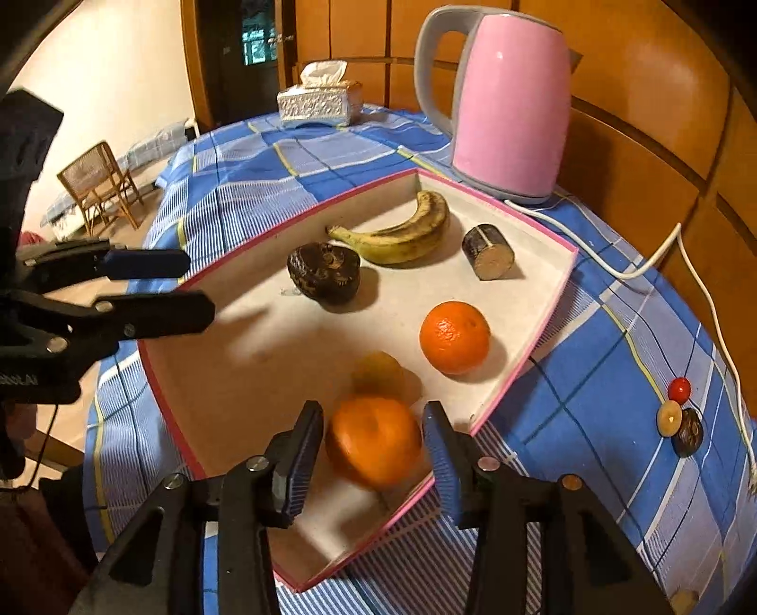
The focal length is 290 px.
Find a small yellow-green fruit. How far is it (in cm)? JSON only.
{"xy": [379, 372], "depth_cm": 14.1}
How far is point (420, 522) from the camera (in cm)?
11.7
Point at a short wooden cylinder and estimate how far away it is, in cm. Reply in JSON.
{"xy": [488, 251], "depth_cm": 18.9}
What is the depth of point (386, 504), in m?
0.121
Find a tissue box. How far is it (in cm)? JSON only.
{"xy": [320, 102], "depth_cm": 46.7}
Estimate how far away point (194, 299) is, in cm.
10.1
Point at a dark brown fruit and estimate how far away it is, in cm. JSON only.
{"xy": [324, 272], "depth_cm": 17.3}
